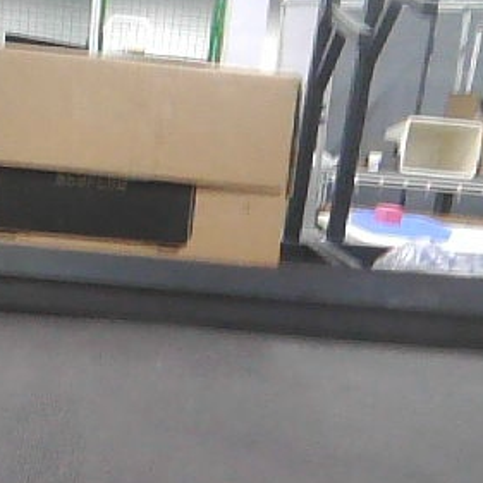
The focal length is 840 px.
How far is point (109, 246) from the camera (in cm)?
97.7
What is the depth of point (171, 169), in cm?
95.9
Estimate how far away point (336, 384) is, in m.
0.826
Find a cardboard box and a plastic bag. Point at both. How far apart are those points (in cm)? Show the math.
Cardboard box: at (16, 145), depth ≈ 94.9 cm
Plastic bag: at (421, 255), depth ≈ 175.8 cm
Gap in the image plane ≈ 73.9 cm
Depth gap = 175.8 - 94.9 = 80.9 cm
Straight-line distance = √(gap in the image plane² + depth gap²) = √(73.9² + 80.9²) = 109.6 cm
